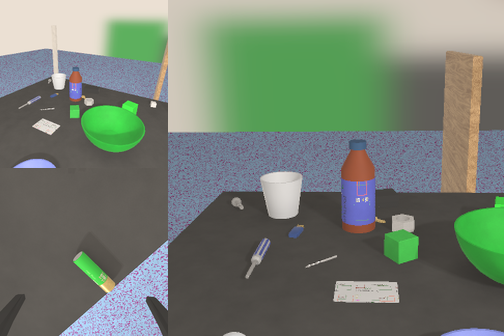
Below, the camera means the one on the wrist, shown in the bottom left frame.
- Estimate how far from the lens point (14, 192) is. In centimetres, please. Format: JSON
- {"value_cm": 13.2}
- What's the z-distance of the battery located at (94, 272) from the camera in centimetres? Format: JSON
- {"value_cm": 14.4}
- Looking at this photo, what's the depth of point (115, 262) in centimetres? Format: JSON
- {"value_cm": 15.5}
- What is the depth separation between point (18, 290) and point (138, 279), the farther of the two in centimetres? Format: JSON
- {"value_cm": 77.0}
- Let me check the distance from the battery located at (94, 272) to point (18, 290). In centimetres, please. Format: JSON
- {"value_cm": 9.7}
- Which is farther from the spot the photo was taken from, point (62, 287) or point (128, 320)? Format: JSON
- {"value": "point (128, 320)"}
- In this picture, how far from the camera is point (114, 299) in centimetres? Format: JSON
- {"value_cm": 101.2}
